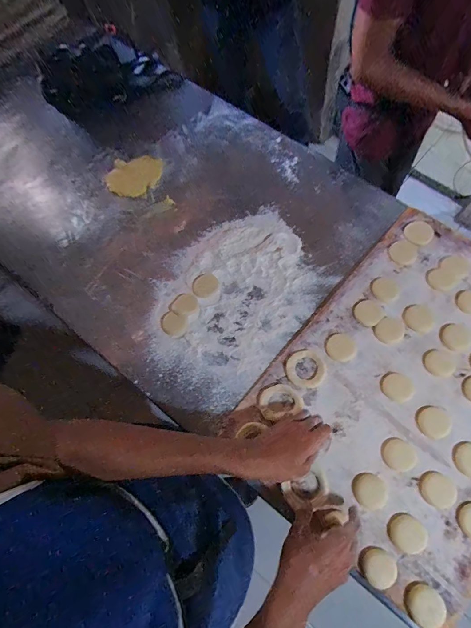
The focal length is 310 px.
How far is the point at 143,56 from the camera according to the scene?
2.182ft

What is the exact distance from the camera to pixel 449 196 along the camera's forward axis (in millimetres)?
1852

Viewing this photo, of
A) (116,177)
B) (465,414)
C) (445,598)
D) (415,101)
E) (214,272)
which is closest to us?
(445,598)

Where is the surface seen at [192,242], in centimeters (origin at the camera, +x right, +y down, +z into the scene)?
(-8.4, -14.0, 67.1)

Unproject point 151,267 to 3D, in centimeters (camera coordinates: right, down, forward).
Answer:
(-16.7, -8.8, 66.2)

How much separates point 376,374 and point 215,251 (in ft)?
1.246

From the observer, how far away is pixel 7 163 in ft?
3.061

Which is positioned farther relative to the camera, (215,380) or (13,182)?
(13,182)

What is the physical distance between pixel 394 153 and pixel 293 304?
695 mm

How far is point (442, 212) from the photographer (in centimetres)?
185.9

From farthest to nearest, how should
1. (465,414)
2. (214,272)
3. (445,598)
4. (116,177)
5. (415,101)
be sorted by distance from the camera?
(415,101), (116,177), (214,272), (465,414), (445,598)

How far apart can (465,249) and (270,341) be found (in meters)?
0.432

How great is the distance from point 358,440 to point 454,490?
0.504 ft

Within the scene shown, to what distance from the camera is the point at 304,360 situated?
1.735 feet

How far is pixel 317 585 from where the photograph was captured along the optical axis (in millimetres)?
310

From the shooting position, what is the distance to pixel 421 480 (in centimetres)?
42.7

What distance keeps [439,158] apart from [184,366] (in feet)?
6.795

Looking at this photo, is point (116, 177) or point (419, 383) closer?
point (419, 383)

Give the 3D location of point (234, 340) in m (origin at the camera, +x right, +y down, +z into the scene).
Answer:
(0.001, 0.053, 0.572)

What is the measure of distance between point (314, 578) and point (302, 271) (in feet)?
1.610

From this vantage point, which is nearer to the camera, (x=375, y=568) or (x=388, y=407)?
(x=375, y=568)

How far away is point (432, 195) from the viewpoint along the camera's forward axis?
1.910 meters

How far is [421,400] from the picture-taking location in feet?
1.582
